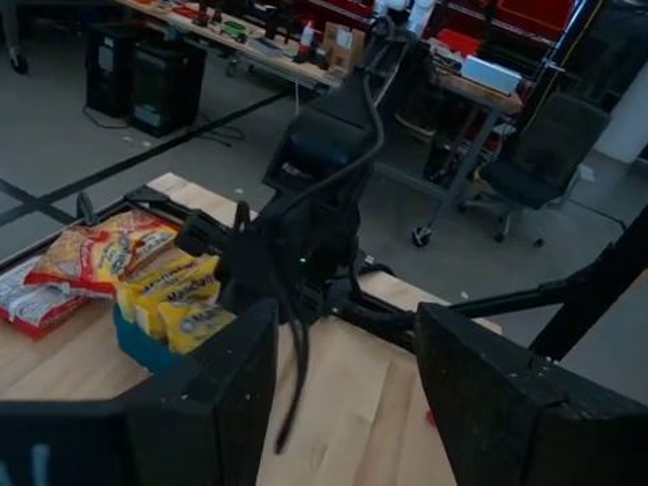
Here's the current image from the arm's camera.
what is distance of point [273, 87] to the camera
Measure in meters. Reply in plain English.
It's roughly 4.79 m from the lens.

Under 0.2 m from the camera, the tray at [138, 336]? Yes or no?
no

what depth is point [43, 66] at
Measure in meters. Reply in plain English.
Roughly 3.35 m.

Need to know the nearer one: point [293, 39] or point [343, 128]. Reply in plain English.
The closer one is point [343, 128].

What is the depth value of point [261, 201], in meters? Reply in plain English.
That's 2.76 m.

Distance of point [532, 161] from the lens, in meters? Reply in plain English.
Estimated at 3.35 m.

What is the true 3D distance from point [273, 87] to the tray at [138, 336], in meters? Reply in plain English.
It's about 4.65 m.

